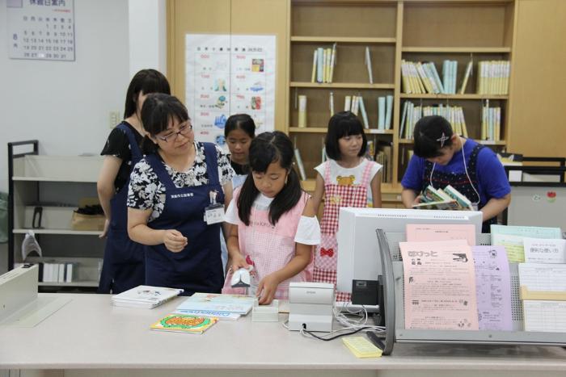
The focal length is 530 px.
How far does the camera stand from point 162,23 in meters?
4.04

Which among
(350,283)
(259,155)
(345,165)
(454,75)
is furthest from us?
(454,75)

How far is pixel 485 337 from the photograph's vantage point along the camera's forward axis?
1.47 meters

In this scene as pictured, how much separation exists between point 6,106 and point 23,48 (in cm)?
50

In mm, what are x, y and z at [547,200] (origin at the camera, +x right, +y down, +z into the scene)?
(1694, 78, 3418)

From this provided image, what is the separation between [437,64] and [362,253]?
3242 mm

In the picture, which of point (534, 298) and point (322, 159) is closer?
point (534, 298)

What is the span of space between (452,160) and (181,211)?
1358mm

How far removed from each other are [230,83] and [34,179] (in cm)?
164

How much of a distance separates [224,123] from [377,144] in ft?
4.27

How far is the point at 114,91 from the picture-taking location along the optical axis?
445 cm

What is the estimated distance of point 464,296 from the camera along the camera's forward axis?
1.48 m

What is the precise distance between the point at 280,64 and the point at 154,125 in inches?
96.3

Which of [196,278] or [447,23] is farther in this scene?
[447,23]

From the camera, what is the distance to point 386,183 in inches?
172

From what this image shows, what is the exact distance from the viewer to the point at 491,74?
13.8 ft

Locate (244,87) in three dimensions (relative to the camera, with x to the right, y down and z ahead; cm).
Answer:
(-30, -80, 424)

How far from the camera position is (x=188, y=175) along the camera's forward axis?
6.64 ft

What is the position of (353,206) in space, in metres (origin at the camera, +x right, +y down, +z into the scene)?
(0.39, 0.10, 2.93)

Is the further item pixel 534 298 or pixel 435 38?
pixel 435 38

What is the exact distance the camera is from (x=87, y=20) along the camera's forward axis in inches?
173

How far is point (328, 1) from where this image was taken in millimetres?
4324

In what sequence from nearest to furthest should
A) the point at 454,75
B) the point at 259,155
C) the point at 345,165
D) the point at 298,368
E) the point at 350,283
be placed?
the point at 298,368
the point at 350,283
the point at 259,155
the point at 345,165
the point at 454,75
